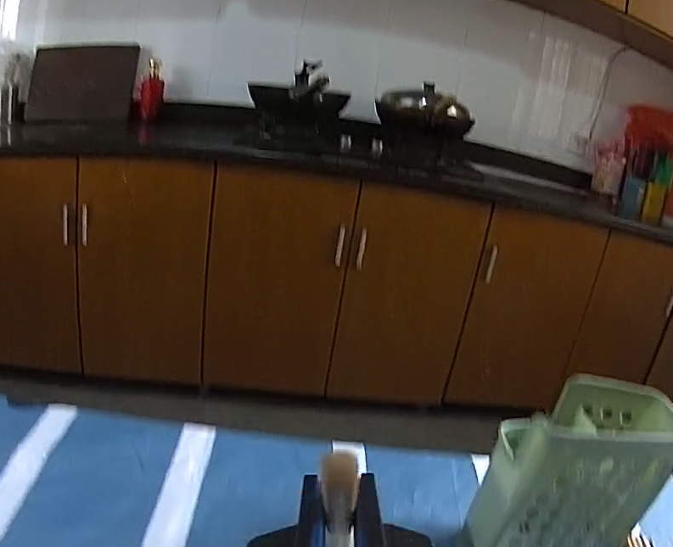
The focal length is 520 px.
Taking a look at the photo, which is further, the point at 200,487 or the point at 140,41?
the point at 140,41

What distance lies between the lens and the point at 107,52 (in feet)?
5.505

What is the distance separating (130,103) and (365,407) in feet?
4.498

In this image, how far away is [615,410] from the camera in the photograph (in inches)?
13.30

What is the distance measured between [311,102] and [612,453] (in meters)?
1.363

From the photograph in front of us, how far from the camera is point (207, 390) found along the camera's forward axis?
63.39 inches

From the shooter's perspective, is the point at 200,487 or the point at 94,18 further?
the point at 94,18

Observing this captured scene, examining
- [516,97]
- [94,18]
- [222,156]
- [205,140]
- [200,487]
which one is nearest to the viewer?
[200,487]

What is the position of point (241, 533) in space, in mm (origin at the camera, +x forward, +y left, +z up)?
(335, 69, -184)

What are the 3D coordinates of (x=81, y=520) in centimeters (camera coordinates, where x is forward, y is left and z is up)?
(31.3, 18.7, -17.1)

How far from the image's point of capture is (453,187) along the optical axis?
4.689ft

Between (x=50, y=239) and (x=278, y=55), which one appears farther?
(x=278, y=55)

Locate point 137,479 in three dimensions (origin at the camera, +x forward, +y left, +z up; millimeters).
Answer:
(366, 159, -157)

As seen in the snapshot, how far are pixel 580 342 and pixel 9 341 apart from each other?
189.5 cm

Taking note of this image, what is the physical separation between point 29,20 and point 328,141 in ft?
4.403

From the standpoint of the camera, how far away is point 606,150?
194.8cm

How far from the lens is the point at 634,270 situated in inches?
61.38

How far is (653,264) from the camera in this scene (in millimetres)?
1557

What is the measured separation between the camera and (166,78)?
5.869 feet

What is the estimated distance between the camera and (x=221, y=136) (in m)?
1.554

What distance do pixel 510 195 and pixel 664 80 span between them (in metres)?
1.297

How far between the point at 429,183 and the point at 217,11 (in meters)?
1.053

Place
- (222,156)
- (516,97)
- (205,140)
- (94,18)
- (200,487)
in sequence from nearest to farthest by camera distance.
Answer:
(200,487) → (222,156) → (205,140) → (94,18) → (516,97)
